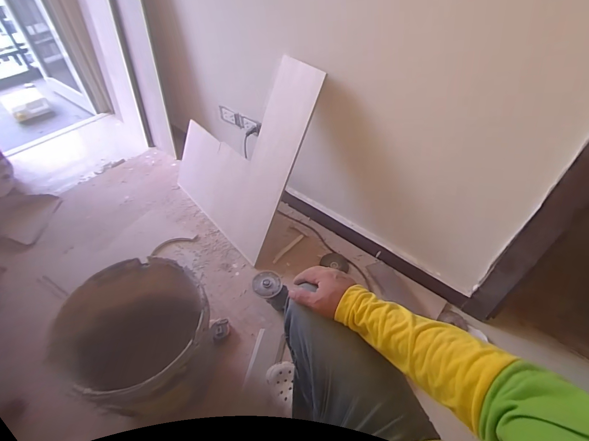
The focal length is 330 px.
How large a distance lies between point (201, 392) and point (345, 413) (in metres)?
0.57

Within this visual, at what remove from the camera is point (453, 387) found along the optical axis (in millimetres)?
401

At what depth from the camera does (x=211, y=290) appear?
1.12 meters

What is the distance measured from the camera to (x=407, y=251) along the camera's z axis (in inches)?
43.40

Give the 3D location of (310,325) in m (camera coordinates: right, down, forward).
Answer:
(0.027, 0.178, 0.558)

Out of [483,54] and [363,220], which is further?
[363,220]

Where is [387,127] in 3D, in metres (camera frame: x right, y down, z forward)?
(0.295, -0.296, 1.038)

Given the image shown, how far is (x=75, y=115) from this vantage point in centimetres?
220.3

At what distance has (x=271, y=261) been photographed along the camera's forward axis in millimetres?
1181

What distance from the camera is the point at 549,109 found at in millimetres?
789

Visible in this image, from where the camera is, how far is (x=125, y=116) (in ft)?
6.36

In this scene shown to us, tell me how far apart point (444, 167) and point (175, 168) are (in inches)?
46.72

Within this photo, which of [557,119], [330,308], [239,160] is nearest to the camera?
[330,308]

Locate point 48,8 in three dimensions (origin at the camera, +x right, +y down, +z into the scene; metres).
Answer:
(-1.218, -1.052, 1.621)

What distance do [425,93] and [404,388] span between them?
2.609 feet

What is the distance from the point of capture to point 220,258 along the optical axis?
121.7 centimetres

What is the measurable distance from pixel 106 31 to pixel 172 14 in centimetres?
54.2

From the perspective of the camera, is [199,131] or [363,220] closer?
[363,220]

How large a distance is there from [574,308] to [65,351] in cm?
146.4

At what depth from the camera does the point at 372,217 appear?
115.5cm

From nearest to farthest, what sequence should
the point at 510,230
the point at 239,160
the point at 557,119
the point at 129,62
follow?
the point at 557,119 → the point at 510,230 → the point at 239,160 → the point at 129,62

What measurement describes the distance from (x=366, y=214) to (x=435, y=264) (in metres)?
0.28

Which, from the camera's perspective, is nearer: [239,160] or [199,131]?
[239,160]
